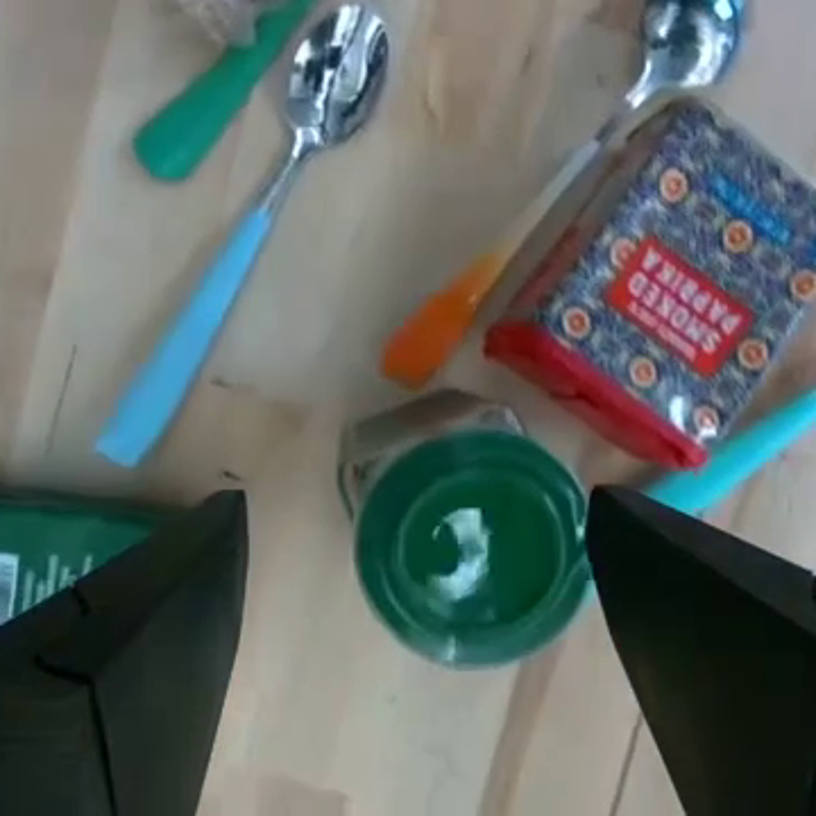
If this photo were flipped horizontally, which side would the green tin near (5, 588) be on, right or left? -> right
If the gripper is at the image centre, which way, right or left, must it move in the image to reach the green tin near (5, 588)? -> left
